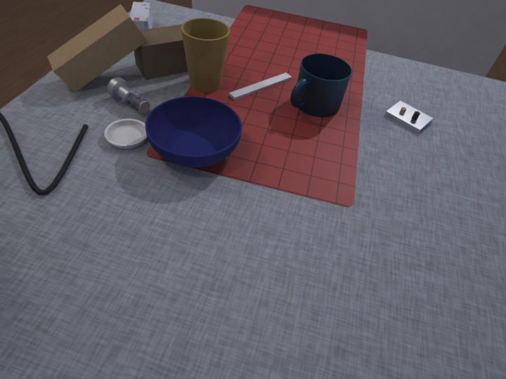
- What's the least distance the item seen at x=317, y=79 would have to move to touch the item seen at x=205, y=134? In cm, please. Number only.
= 9.8
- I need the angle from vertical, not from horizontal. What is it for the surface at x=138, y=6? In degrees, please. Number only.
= 90
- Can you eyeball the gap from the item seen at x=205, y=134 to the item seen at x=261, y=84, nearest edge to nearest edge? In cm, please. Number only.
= 7.2
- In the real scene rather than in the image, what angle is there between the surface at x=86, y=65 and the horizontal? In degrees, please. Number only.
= 90
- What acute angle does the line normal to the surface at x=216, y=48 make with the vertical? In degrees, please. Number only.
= 83
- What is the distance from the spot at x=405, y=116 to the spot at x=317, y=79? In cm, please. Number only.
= 17.1
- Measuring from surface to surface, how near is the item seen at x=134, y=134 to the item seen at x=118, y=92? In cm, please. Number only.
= 1.6
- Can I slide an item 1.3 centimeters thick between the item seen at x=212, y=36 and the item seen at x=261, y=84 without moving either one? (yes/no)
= Yes
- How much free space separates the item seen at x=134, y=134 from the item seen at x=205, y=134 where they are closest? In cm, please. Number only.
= 1.3
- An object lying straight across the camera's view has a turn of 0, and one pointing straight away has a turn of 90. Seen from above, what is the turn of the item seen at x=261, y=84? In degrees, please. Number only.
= 39
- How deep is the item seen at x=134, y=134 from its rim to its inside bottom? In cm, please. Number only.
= 0.7
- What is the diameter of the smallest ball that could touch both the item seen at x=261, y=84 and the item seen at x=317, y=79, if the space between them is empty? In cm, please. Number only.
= 3.7
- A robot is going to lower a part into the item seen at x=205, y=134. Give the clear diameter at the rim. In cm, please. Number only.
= 12.0
